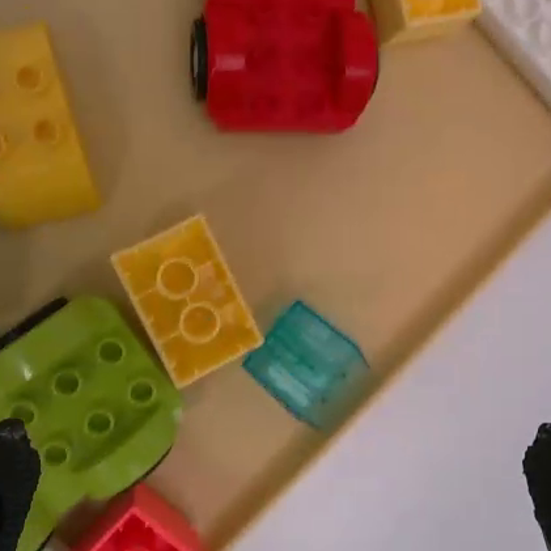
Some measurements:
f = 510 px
the white block at (534, 18) along-axis offset from the gripper tips (millimetres):
158
the small yellow block at (179, 285) ahead of fingertips along the gripper's pointing direction (millimetres):
76
L/R of the white block at (534, 18) w.r.t. gripper:
right
